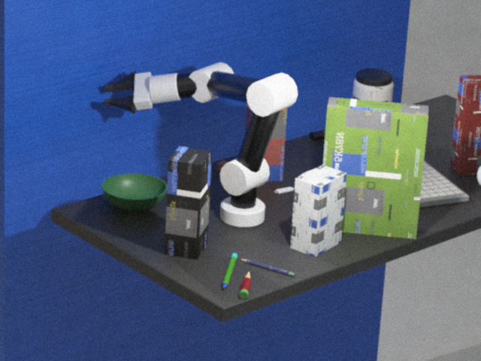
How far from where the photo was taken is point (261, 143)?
3605mm

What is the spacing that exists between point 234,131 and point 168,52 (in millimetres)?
313

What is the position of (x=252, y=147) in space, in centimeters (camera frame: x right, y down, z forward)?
(2.5, -6.6, 361.1)

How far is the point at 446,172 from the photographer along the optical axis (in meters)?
3.997

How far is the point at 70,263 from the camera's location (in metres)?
4.015

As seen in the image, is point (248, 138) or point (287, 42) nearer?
point (248, 138)

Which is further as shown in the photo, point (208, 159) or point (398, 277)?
point (398, 277)

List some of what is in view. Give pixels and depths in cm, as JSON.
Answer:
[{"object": "marker", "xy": [245, 286], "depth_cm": 340.3}, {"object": "pen", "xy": [229, 271], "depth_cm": 347.4}]

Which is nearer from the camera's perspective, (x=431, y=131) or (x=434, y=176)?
(x=434, y=176)

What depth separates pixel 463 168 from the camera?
3979mm

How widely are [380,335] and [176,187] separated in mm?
1781

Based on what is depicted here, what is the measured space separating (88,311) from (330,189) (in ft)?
2.649

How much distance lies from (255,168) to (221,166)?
30.1 cm

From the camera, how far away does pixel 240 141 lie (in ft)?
13.924

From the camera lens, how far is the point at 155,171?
4095 millimetres

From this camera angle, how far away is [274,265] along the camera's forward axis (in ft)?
11.588

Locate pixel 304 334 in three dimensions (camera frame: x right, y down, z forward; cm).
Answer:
(16.1, 39.0, 463.8)

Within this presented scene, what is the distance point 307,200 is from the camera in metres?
3.541
